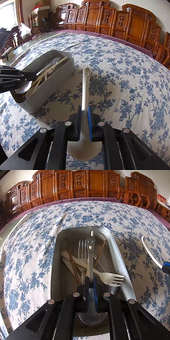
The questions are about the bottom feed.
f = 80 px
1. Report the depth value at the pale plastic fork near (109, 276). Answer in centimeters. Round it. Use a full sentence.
The pale plastic fork near (109, 276) is at a depth of 14 cm.
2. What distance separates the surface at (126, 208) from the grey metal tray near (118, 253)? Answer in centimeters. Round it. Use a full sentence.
The 3D distance between the surface at (126, 208) and the grey metal tray near (118, 253) comes to 47 cm.
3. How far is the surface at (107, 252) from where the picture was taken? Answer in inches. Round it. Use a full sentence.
The surface at (107, 252) appears at a camera distance of 8 in.
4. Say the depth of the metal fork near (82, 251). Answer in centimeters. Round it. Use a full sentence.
In this image, the depth of the metal fork near (82, 251) is roughly 17 cm.
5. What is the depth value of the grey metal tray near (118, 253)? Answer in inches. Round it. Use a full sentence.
The depth of the grey metal tray near (118, 253) is 5 in.
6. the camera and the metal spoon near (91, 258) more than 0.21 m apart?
Nope
